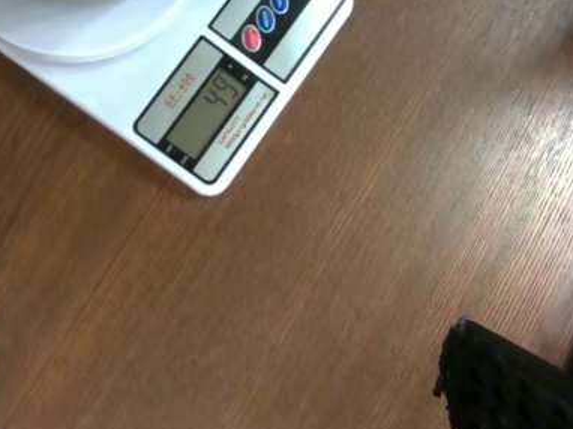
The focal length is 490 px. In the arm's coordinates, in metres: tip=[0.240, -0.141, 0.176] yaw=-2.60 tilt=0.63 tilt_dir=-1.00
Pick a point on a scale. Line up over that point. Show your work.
Scale: pixel (180, 59)
Going straight down, the gripper lands at: (227, 286)
Gap right in the image ≈ -0.027 m
Gap up in the image ≈ 0.127 m
Image right, in the arm's axes = (cos(yaw), sin(yaw)) = (cos(-2.60), sin(-2.60)) = (-0.857, -0.516)
Image up, in the arm's axes = (-sin(yaw), cos(yaw)) = (0.516, -0.857)
Move = gap right · image right + gap up · image up = -0.027 · (-0.857, -0.516) + 0.127 · (0.516, -0.857) = (0.089, -0.095) m
Target = tip + move = (0.240, -0.141) + (0.089, -0.095) = (0.329, -0.236) m
Length of the move = √(0.089² + (-0.095)²) = 0.130 m
Lined up to begin with (within 0.02 m)? 0.130 ≥ 0.02, so no
